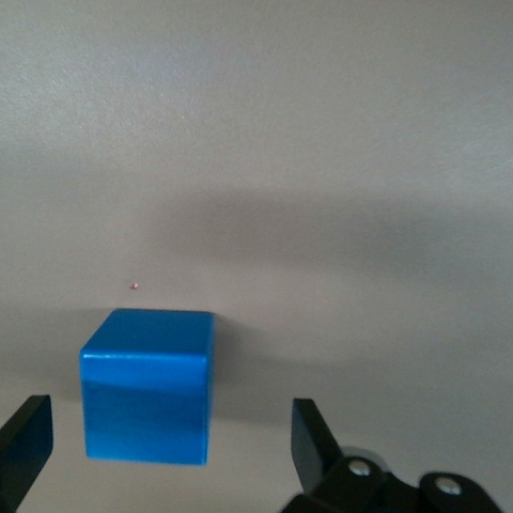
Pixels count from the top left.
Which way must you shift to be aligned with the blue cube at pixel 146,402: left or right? That's left.
